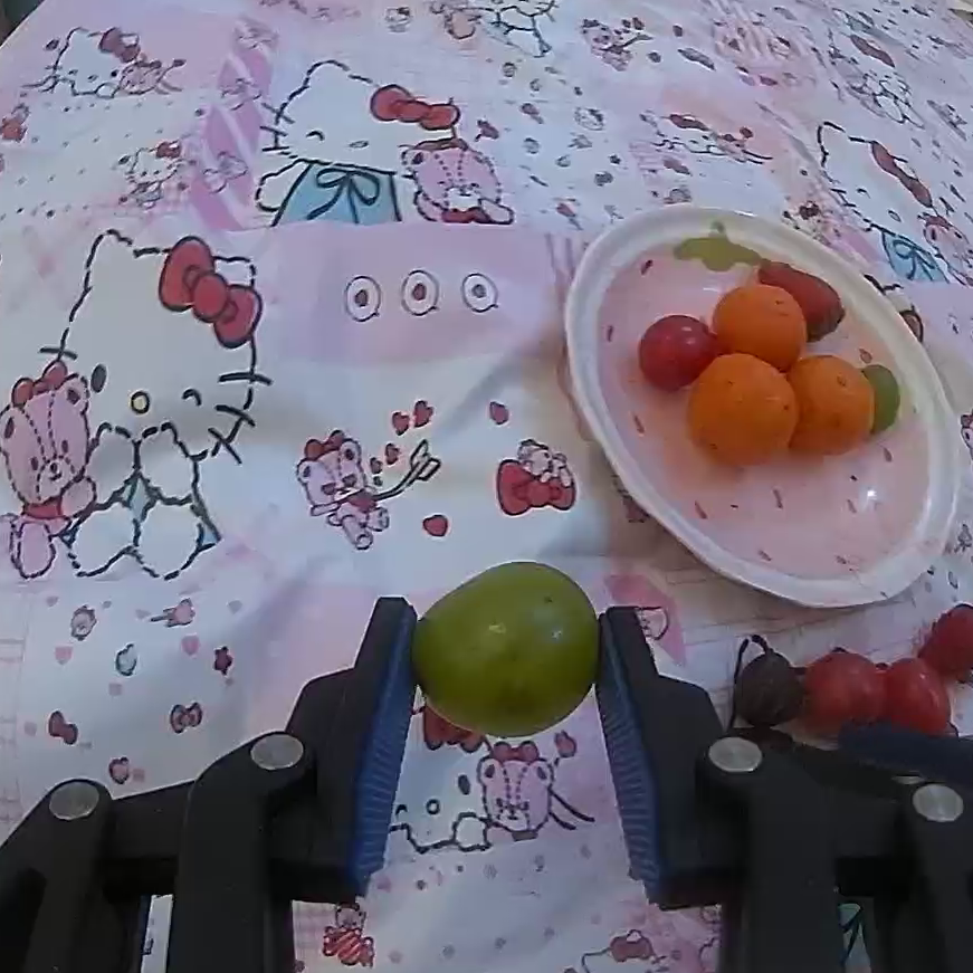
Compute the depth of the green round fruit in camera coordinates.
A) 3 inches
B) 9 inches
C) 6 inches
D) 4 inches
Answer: D
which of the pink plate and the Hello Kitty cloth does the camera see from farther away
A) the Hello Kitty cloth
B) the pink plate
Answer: B
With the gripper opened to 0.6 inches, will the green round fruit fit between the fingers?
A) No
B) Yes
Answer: A
